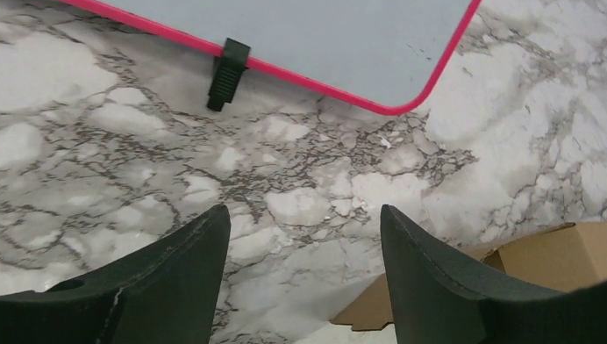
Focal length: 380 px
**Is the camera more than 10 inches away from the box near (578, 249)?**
nope

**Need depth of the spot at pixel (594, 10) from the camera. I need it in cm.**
Its depth is about 48.7 centimeters.

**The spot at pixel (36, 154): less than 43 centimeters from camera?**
yep

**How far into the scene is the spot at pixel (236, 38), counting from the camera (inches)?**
Around 7.7 inches.

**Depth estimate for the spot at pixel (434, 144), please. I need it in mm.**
It's roughly 284 millimeters from the lens.

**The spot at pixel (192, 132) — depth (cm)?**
Maybe 21.0 centimeters.

